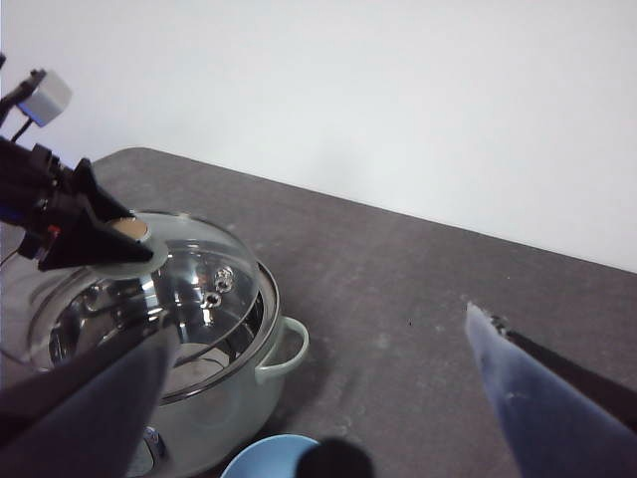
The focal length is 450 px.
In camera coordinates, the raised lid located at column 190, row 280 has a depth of 527 mm.
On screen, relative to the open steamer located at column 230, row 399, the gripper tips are higher.
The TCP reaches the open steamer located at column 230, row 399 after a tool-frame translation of 84 mm left, 203 mm down and 202 mm forward.
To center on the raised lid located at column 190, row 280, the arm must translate left.
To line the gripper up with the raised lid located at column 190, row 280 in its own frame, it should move 159 mm left and 165 mm down.
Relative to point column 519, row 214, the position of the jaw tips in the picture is lower.
